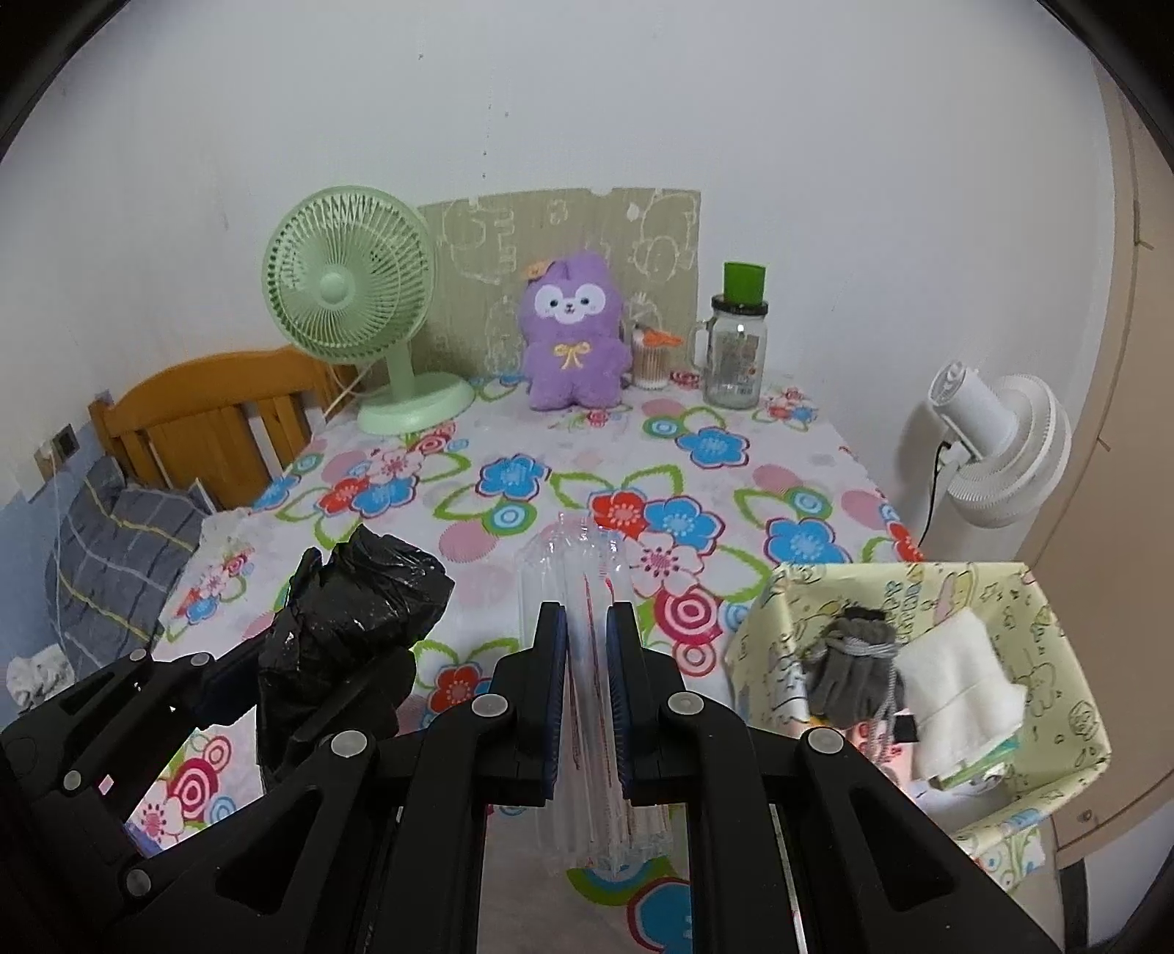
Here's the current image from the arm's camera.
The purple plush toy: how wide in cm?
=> 13.0 centimeters
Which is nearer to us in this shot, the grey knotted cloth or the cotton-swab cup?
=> the grey knotted cloth
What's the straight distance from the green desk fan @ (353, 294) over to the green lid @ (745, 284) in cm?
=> 44.2 centimeters
